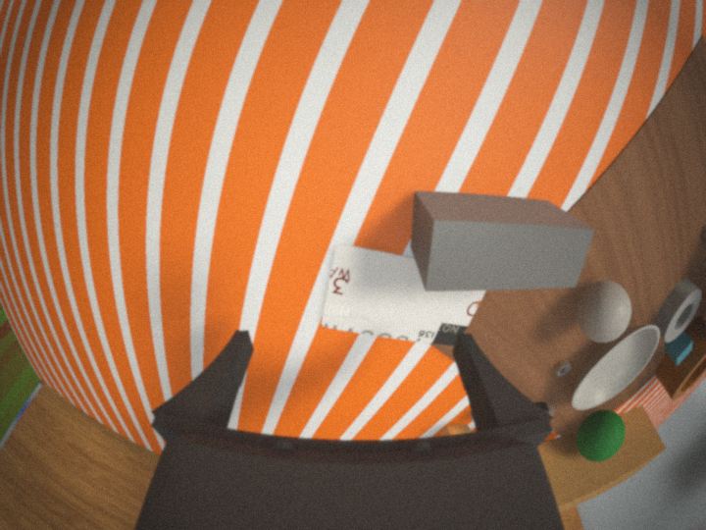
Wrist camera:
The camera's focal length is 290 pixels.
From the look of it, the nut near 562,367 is 17.8 cm from the camera.
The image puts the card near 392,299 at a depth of 15.4 cm.
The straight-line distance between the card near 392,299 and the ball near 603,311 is 12.8 cm.
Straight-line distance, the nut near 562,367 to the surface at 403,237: 17.5 cm.
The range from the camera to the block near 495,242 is 9.4 cm.
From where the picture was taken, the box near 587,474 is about 20.5 cm away.
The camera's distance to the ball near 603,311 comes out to 12.1 cm.
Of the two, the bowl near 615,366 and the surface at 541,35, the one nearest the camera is the surface at 541,35.
